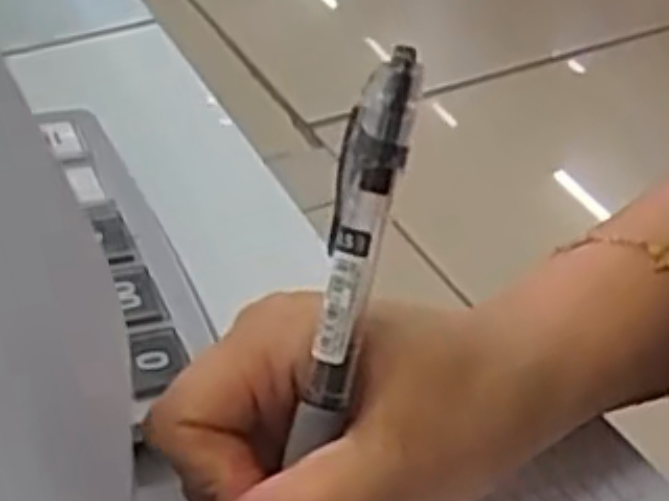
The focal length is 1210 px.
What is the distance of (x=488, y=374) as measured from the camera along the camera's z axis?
0.284 meters

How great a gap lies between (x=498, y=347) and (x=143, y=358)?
0.102 meters

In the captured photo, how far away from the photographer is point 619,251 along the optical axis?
1.077 feet

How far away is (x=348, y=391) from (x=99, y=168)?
0.168 m

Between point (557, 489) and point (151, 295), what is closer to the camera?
point (557, 489)

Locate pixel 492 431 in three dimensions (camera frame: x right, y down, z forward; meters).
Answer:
(0.037, 0.042, 0.283)

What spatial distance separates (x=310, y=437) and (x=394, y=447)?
0.019 meters

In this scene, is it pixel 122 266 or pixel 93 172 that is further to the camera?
pixel 93 172

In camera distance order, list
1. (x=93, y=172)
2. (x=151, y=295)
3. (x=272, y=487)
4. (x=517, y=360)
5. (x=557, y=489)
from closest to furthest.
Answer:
(x=272, y=487) → (x=517, y=360) → (x=557, y=489) → (x=151, y=295) → (x=93, y=172)

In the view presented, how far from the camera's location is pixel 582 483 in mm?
327

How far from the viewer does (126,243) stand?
37.6 cm

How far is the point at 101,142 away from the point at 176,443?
17.2 cm

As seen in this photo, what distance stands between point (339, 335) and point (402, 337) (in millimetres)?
21

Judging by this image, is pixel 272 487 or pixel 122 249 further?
pixel 122 249

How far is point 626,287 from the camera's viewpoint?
12.45 inches

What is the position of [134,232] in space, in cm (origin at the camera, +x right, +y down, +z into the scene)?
(-6.2, -0.5, 38.3)

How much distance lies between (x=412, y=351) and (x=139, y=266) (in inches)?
4.70

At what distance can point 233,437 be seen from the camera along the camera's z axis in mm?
273

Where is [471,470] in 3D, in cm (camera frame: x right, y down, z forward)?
(3.2, 5.1, 28.0)

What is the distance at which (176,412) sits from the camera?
0.271 meters

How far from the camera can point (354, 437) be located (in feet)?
0.870

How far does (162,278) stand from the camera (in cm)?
36.6

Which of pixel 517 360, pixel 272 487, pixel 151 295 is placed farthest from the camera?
pixel 151 295
